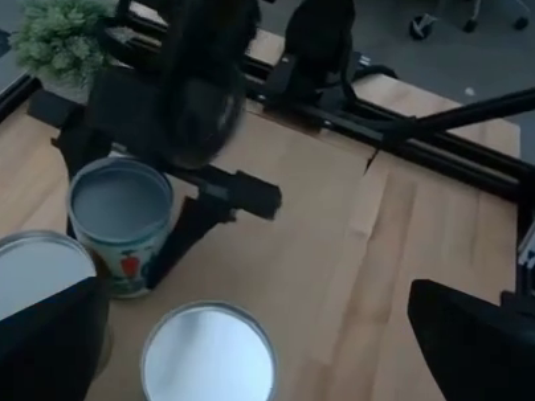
If you index the photo as a matrix with rows counted from the top, does the lid at (x=35, y=262) sit in a later row than the small can at (x=121, y=191)?
yes
In a per-half count of items, which half's total, left or right, does the lid at (x=35, y=262) not add to?
right
Which direction word would guide someone correctly about where the lid at (x=35, y=262) is relative to the small can at (x=121, y=191), right or left?
left
If the small can at (x=121, y=191) were pushed directly away from the centre of the photo, which way would it move in the image, left or right?
left
